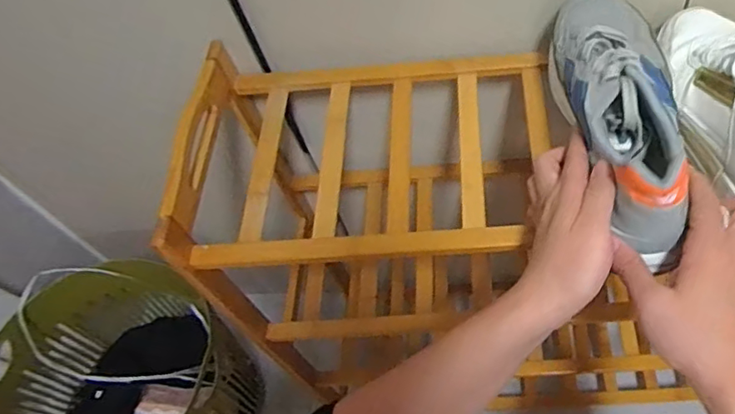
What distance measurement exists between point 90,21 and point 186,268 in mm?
830

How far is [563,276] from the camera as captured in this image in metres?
0.379

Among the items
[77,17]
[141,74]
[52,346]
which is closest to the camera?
[52,346]

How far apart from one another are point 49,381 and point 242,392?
0.300 metres

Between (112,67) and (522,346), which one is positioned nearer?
(522,346)

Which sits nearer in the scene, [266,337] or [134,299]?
[266,337]

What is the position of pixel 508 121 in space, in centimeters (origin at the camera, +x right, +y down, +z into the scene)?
(19.2, -11.5, 74.6)

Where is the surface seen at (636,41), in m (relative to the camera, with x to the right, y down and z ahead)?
(0.242, -0.149, 0.481)

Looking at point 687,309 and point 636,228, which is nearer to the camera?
point 687,309

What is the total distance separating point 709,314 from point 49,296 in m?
0.960

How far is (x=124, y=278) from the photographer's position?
1046 millimetres

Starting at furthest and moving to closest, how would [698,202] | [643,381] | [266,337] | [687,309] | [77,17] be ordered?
[77,17], [643,381], [266,337], [698,202], [687,309]

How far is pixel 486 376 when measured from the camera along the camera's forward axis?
15.66 inches

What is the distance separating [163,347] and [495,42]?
857 mm

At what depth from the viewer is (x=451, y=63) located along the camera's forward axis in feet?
2.074

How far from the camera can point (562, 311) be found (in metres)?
0.377

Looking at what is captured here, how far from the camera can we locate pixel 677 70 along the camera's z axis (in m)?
0.500

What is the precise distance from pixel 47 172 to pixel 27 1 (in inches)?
13.40

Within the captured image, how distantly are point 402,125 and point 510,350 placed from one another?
0.291 meters

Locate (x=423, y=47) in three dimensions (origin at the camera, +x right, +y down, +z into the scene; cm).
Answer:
(7.4, -20.0, 72.0)

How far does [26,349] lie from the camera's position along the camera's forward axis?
0.993 m

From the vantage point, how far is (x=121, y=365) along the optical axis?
44.77 inches

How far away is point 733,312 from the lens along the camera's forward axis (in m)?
0.345
